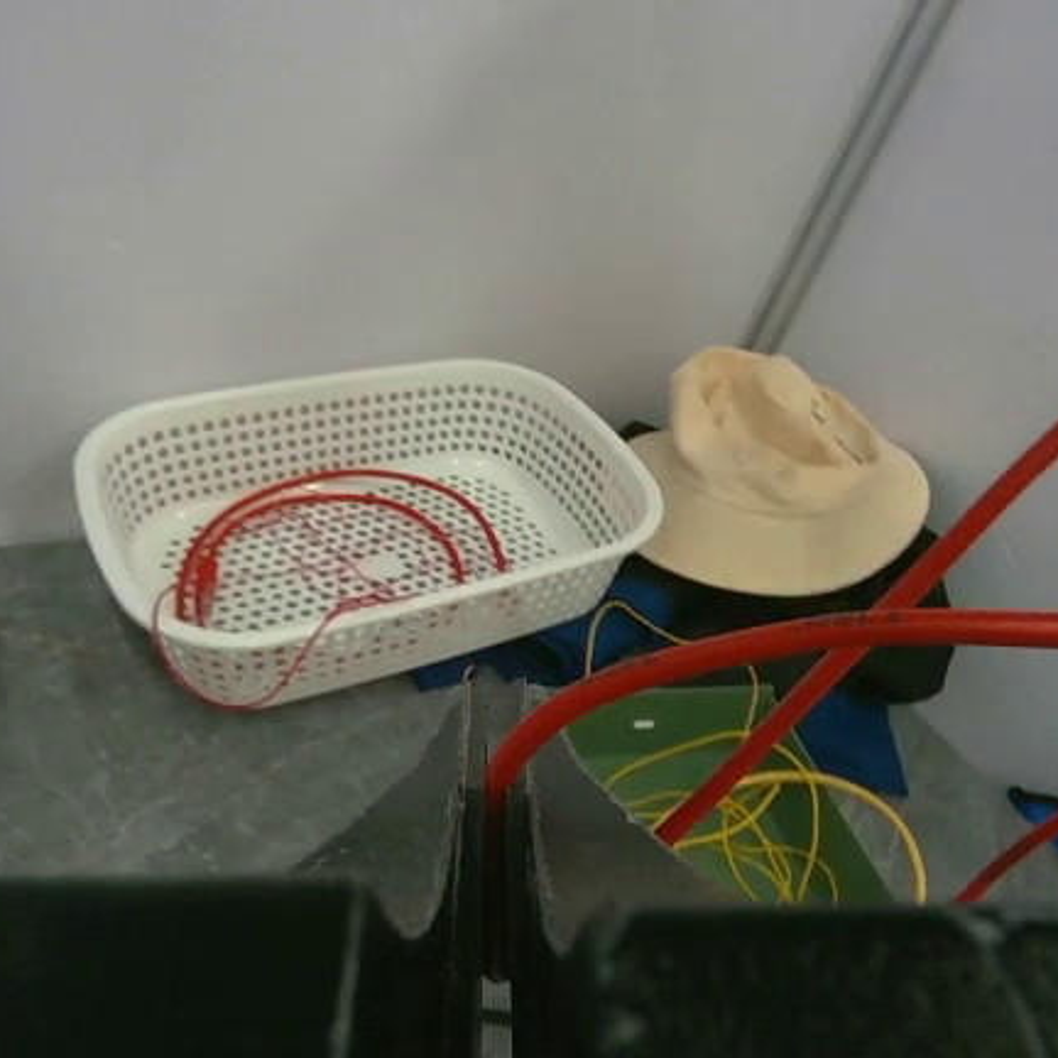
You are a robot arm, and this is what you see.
I'm about to grab the tan hat. How wide is it? -> Around 19.4 centimetres
Estimate, in the real 3D scene, the distance from the white basket seen at (493, 429) to the tan hat seen at (794, 500). -> Around 24.1 centimetres
which is deeper the green tray or the white basket seen at (493, 429) -> The white basket
How far does the camera sit from the tan hat? -> Around 68.6 centimetres
